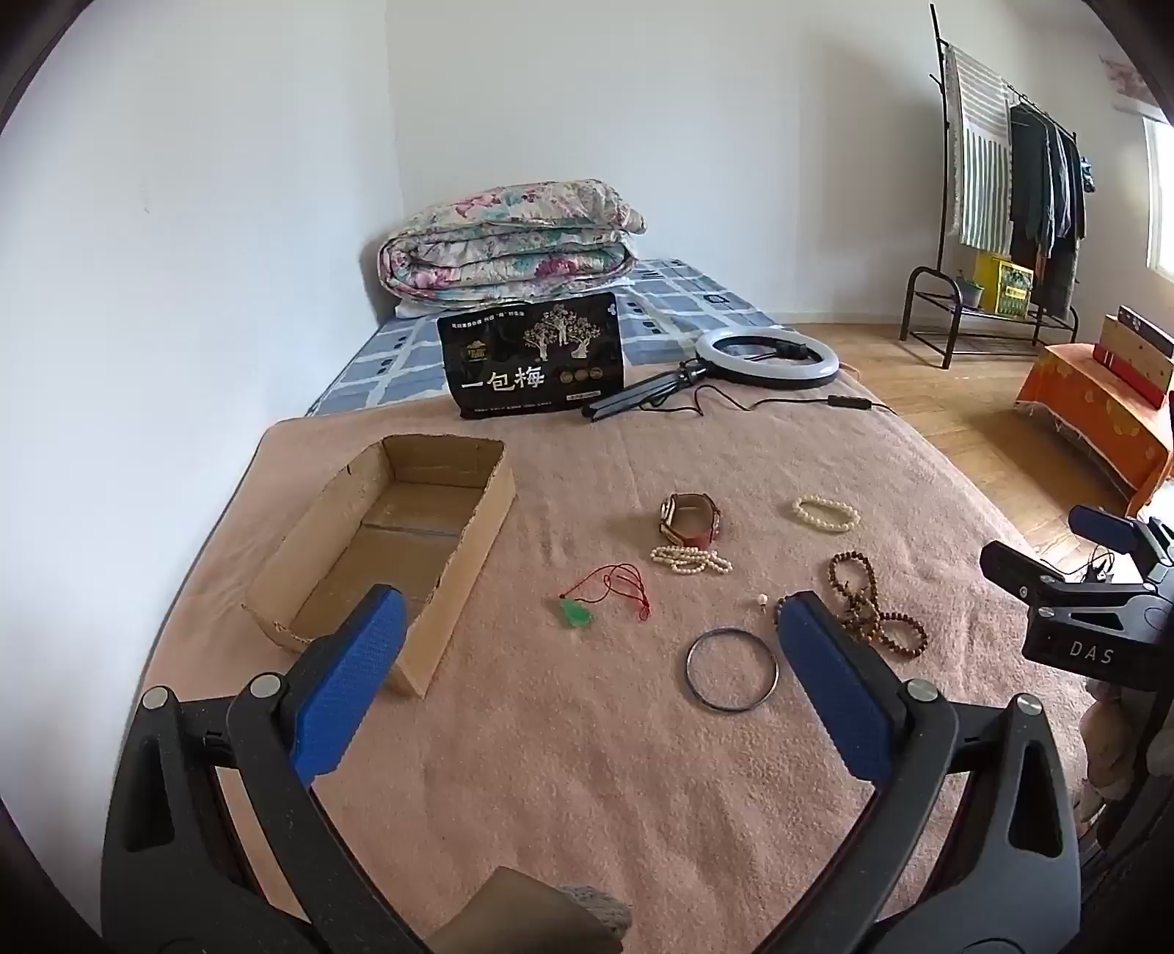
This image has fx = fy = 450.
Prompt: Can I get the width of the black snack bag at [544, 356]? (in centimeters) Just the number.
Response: 14.5

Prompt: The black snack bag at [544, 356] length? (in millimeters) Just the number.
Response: 235

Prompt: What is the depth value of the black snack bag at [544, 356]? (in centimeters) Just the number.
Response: 57.9

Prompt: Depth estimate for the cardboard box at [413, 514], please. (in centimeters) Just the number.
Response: 44.8

